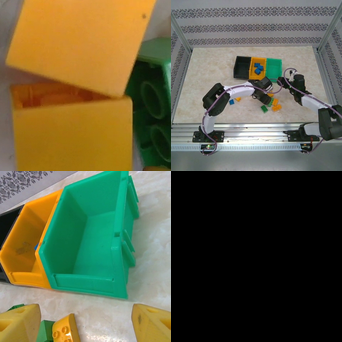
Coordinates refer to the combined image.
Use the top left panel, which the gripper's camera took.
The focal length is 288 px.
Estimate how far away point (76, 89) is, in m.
0.086
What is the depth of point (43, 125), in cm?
7.4
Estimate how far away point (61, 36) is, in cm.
7.0
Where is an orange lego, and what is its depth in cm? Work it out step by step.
Pixel: (70, 168)
Opposite edges: (16, 166), (132, 156)
Apparent size = √((132 − 16)² + (166 − 156)²) = 116 px
Real size ≈ 3.2 cm
Depth = focal length × real size ÷ apparent size = 288 × 3.2 ÷ 116 = 7.9 cm
